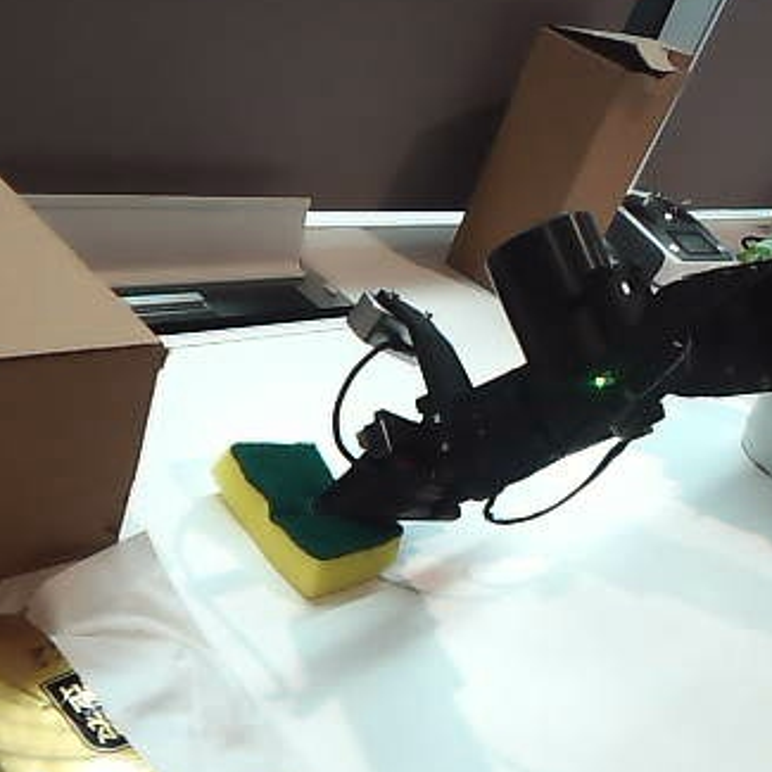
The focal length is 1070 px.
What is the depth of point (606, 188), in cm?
106.6
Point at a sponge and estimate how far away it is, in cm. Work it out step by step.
Position in the image: (324, 557)
Endpoints: (234, 444), (368, 579)
Size in the image = sqrt((368 - 234)^2 + (579 - 444)^2) = 190 px
Actual size: about 11.3 cm
Distance from the camera = focal length * actual size / size in the image = 1070 * 11.3 / 190 = 63.6 cm
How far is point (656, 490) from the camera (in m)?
0.88
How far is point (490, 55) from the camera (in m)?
1.02
